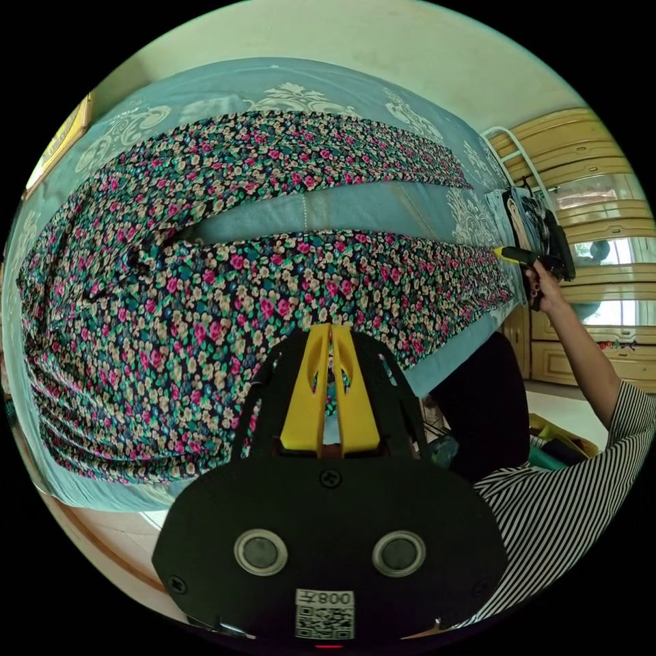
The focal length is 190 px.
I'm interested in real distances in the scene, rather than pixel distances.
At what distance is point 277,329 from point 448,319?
0.304 metres

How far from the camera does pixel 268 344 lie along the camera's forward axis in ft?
0.733

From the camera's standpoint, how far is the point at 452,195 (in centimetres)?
37.0

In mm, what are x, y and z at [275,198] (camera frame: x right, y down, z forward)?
(-79, -192, 226)

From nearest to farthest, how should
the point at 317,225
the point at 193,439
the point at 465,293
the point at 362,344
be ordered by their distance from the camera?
the point at 362,344 → the point at 193,439 → the point at 317,225 → the point at 465,293

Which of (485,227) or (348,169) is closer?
(348,169)

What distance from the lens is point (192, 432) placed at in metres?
0.187

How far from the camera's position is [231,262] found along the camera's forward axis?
20.7 cm

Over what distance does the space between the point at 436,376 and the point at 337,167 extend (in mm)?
411

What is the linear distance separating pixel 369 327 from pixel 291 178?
0.244m

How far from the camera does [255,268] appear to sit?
0.717ft

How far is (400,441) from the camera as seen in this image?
0.061 meters

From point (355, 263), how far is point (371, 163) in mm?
231

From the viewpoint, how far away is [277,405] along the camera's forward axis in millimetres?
74

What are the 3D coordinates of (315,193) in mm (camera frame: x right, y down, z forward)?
(-24, -212, 245)

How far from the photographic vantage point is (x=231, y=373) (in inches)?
8.21

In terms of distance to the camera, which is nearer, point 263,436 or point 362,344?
point 263,436

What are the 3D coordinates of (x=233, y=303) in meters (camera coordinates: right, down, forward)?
(-0.115, -0.037, 0.208)

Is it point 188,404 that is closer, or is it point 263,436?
point 263,436

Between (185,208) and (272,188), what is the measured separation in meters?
0.119

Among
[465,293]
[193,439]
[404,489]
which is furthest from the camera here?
[465,293]

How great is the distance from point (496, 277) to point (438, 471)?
2.076ft

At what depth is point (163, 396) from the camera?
17.7cm
